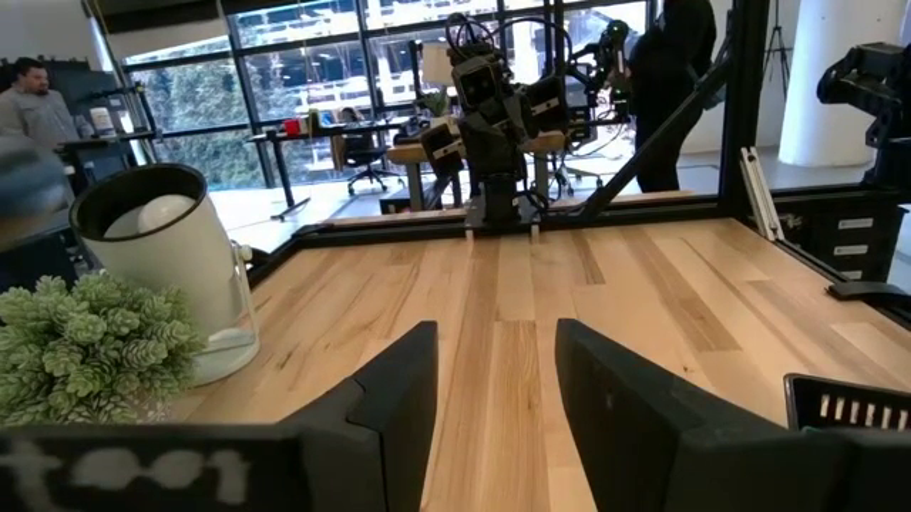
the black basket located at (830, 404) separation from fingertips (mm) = 273
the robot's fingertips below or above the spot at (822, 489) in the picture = above
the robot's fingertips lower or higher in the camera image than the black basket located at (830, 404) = higher
